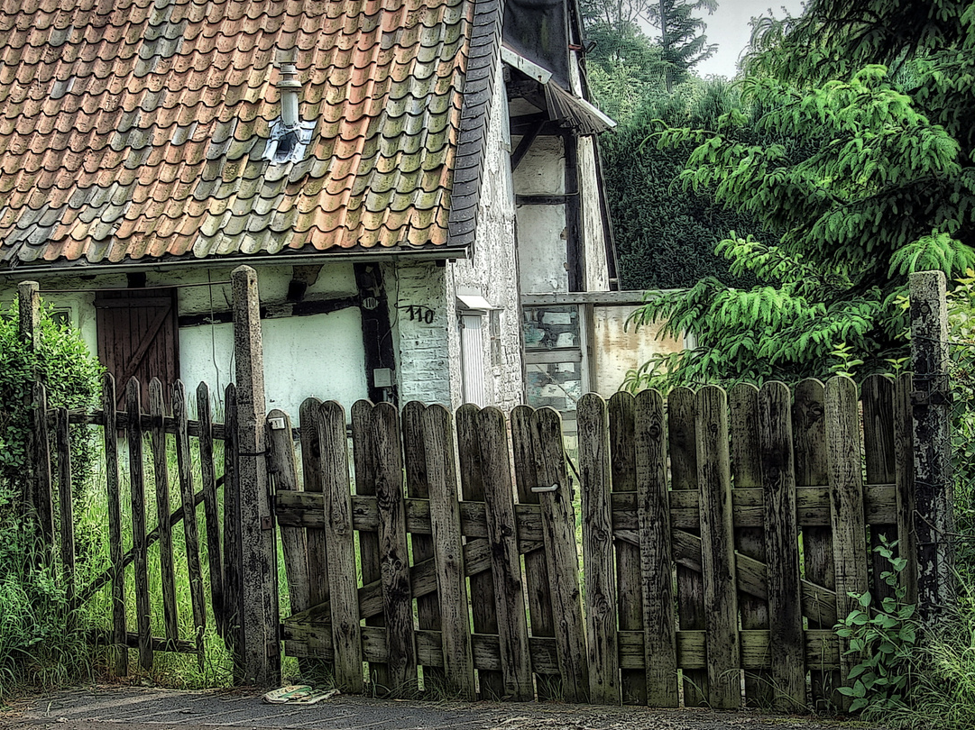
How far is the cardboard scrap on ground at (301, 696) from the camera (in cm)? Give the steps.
Edge pixels: (266, 692), (338, 694)
Actual size: about 31.9 cm
Size in pixels = sqrt((338 - 266)^2 + (694 - 692)^2) = 72 px
Focal length: about 1140 px
Depth = focal length * actual size / size in pixels = 1140 * 31.9 / 72 = 505.1 cm
